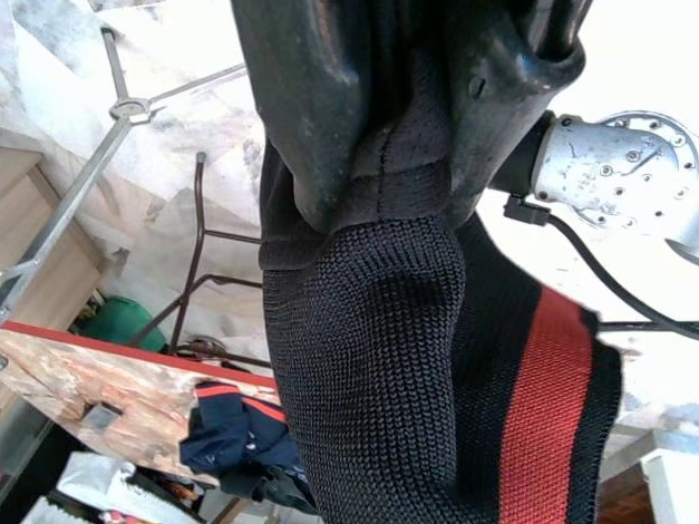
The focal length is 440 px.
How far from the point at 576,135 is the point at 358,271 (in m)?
0.22

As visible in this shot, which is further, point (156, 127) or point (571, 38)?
point (156, 127)

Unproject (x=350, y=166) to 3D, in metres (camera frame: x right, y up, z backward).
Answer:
(0.000, 0.014, -0.066)

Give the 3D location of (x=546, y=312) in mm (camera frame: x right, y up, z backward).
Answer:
(46, -12, -102)

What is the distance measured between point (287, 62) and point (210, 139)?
1.27 meters

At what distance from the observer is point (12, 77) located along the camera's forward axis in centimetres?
121.9

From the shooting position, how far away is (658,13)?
804mm

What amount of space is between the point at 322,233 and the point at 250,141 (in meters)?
1.21

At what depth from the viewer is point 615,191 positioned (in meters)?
0.24

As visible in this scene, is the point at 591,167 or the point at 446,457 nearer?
the point at 446,457

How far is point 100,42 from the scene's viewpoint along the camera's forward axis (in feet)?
3.54

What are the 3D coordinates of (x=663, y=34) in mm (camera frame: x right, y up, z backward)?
(585, 425, -825)

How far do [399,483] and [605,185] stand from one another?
228mm

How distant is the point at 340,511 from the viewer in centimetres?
7.2

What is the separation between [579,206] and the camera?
0.25m

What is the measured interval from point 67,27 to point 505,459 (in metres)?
1.36

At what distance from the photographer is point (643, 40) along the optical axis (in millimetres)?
839

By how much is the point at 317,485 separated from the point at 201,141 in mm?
1295

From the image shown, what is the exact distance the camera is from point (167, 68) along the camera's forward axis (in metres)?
1.09

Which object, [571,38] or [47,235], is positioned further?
[47,235]

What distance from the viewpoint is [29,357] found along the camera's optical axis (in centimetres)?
87.2

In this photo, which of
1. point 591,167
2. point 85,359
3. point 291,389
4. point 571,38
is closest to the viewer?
point 571,38

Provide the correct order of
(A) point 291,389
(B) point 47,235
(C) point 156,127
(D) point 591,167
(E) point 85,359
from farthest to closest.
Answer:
(C) point 156,127
(E) point 85,359
(B) point 47,235
(D) point 591,167
(A) point 291,389
